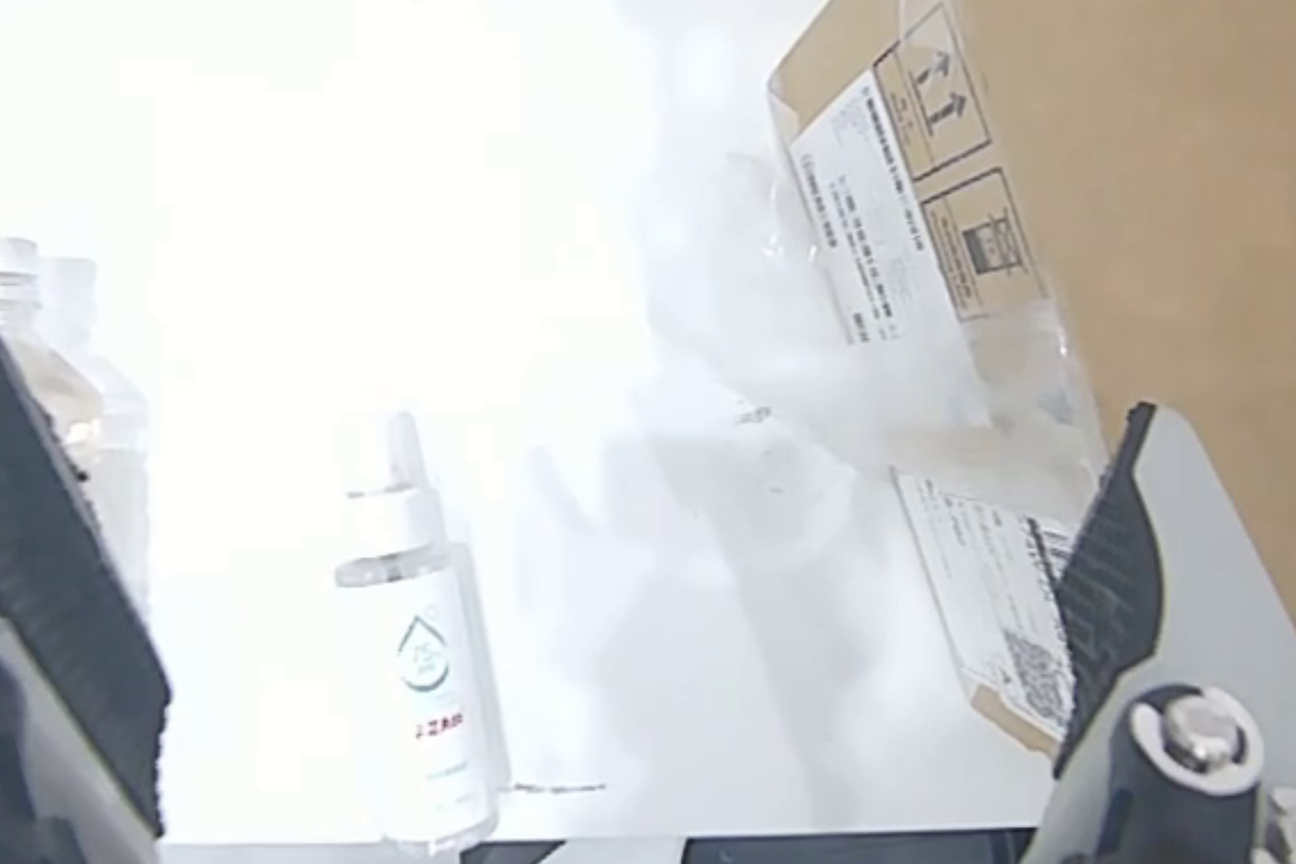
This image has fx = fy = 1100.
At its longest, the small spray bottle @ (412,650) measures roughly 14cm.
